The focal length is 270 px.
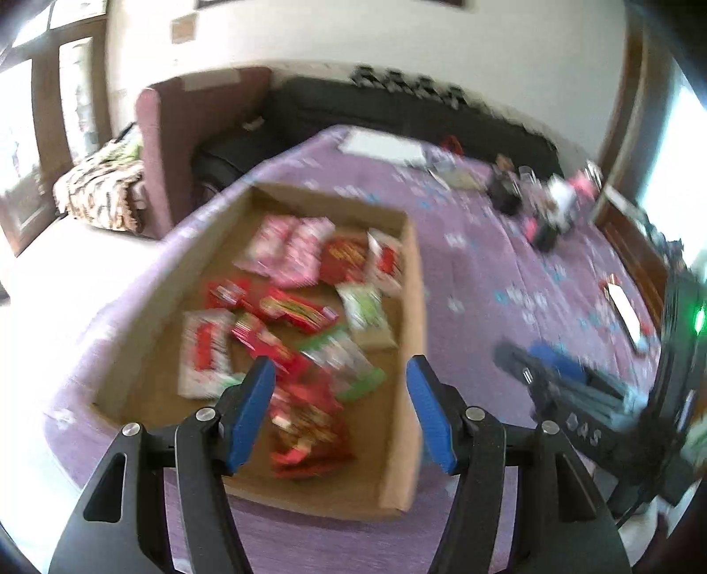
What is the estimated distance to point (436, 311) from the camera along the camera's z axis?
0.862 feet

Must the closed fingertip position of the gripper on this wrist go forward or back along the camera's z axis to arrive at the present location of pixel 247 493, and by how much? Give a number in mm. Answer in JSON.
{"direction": "back", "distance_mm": 28}

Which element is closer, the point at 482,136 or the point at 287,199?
the point at 287,199

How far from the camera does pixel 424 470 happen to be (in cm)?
15.6

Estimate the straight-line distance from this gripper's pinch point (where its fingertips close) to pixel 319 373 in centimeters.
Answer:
5.8

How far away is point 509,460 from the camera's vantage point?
6.1 centimetres

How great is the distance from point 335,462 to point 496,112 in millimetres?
1910

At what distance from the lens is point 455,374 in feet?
0.706

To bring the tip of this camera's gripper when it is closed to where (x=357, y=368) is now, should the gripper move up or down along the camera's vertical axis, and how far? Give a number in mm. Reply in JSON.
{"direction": "down", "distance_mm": 21}

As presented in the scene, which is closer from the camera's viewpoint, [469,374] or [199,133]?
[469,374]

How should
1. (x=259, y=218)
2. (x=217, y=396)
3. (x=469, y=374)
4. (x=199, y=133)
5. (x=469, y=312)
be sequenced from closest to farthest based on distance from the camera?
(x=217, y=396), (x=469, y=374), (x=469, y=312), (x=259, y=218), (x=199, y=133)

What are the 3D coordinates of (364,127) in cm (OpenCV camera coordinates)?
(13.3, -92.6, 135.3)

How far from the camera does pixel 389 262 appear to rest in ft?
0.920

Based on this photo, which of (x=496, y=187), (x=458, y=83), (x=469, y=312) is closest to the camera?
(x=469, y=312)

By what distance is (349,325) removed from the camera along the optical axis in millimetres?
231

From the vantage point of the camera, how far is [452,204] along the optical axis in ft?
1.445

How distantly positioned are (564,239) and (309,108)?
1505mm

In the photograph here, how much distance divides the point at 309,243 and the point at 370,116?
56.14 inches

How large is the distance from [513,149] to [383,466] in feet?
5.679

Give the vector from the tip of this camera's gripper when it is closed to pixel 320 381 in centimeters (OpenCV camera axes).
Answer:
(-1.3, 2.6, 4.6)

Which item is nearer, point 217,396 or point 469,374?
point 217,396

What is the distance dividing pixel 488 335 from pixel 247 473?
0.249 m

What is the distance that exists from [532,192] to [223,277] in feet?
2.050

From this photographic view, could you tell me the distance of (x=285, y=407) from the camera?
15.7 cm

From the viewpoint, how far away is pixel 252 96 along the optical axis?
1.285m

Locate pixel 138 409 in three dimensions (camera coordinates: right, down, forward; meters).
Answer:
(-0.152, 0.089, 0.148)

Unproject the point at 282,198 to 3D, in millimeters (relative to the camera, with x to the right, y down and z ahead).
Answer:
(-73, -114, 321)
